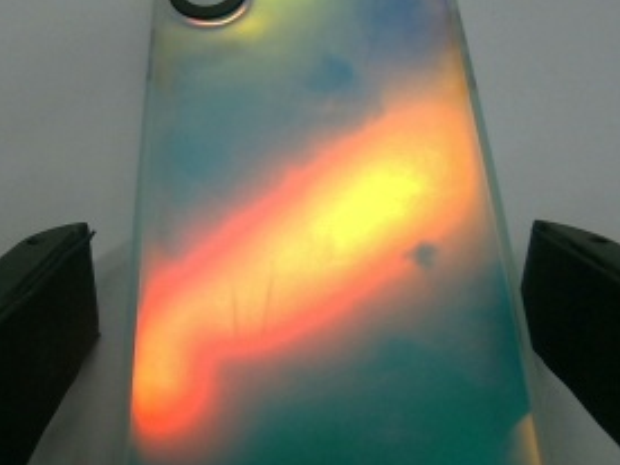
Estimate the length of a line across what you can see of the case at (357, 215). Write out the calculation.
Actual size ~ 7.1 cm
Edges: (138, 215), (502, 215)
Size in the image = 502 - 138 = 364 px
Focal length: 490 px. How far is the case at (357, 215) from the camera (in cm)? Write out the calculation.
Distance from the camera = focal length * actual size / size in the image = 490 * 7.1 / 364 = 9.6 cm
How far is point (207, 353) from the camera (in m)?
0.086
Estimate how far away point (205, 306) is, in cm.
8.8
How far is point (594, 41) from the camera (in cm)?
12.8
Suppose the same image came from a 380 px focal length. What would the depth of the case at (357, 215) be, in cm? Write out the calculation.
Distance from the camera = focal length * actual size / size in the image = 380 * 7.1 / 364 = 7.4 cm
